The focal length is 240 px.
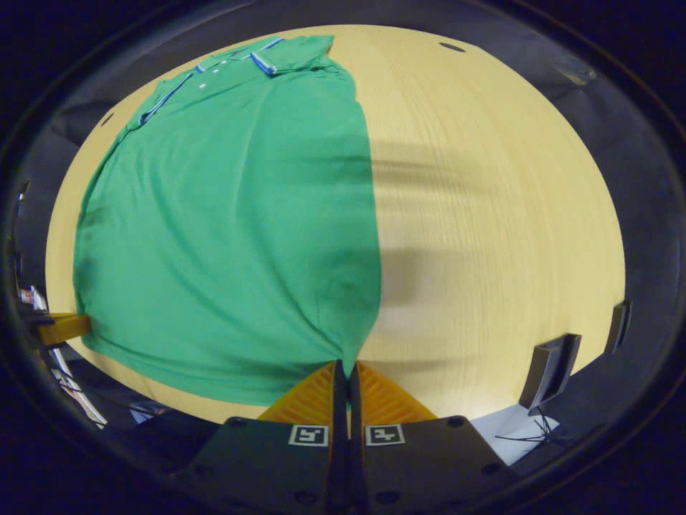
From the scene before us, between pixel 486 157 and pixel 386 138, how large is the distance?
0.087 meters

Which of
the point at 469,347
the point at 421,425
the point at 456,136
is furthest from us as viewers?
the point at 456,136

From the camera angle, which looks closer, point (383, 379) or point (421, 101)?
point (383, 379)

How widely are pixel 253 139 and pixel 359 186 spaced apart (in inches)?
3.80

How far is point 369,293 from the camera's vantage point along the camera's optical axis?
5.32 inches

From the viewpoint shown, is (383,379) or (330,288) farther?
(330,288)

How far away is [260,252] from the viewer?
0.137 metres

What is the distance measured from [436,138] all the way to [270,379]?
0.236 meters

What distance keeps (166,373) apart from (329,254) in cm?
18.1

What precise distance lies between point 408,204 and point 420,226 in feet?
0.060

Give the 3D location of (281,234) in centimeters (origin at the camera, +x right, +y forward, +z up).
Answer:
(-3.8, 13.9, 1.6)

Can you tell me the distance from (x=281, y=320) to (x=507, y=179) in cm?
21.0

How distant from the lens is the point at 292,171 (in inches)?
5.72

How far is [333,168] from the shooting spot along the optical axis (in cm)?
14.6

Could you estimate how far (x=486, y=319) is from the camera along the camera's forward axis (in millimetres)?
131

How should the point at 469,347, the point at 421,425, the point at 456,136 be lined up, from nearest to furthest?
the point at 421,425
the point at 469,347
the point at 456,136

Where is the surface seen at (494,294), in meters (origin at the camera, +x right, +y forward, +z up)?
(0.105, 0.133, -0.028)

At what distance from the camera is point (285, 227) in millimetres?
140

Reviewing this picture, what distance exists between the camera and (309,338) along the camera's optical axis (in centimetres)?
12.9

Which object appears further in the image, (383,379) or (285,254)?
(285,254)

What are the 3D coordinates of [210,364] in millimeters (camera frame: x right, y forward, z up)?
(-95, 127, -85)

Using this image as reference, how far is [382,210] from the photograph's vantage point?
0.143 m

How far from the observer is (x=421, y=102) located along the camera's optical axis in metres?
0.159
